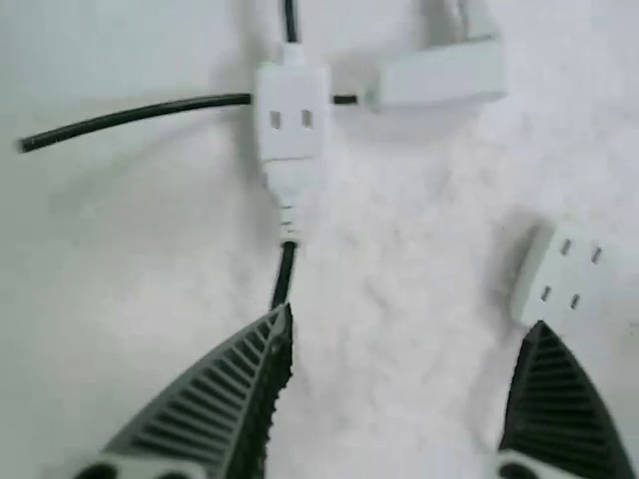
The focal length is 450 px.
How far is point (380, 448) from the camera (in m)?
0.237
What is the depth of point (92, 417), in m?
0.242
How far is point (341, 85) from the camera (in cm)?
19.0
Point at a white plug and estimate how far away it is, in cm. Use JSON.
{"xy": [292, 89], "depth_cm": 16.9}
